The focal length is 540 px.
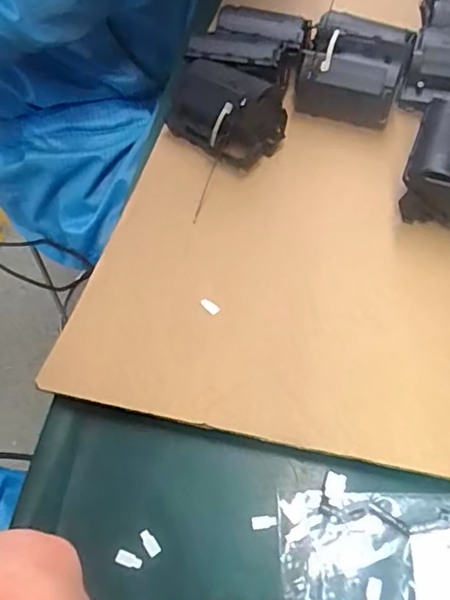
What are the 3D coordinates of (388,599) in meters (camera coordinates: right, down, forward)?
(0.065, 0.119, 0.213)

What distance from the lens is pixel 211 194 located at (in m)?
0.34

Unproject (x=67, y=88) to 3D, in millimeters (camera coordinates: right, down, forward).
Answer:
(-152, -204, 523)

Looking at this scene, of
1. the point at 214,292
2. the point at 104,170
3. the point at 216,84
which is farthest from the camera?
the point at 104,170

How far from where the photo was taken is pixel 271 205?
335mm

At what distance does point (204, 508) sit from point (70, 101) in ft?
1.44

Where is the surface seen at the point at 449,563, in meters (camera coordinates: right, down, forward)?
(0.092, 0.108, 0.218)

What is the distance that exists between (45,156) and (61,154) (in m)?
0.02

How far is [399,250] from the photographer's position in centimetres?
31.0

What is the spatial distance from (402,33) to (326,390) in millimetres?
254

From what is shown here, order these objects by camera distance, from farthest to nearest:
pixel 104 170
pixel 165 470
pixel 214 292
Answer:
pixel 104 170 → pixel 214 292 → pixel 165 470

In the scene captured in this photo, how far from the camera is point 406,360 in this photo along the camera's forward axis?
26.5 centimetres

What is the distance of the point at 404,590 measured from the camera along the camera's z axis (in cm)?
21.4

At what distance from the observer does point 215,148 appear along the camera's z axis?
35.1 centimetres

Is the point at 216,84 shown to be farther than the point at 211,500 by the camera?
Yes

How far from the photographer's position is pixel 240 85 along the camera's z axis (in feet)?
1.09

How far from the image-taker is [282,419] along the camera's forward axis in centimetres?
24.7

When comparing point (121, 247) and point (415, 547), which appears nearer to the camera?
point (415, 547)

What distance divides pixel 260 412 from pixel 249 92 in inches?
7.62

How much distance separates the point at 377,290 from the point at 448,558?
5.30 inches

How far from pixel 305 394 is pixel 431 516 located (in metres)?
0.07

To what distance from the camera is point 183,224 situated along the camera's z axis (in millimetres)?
322

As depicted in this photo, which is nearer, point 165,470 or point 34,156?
point 165,470
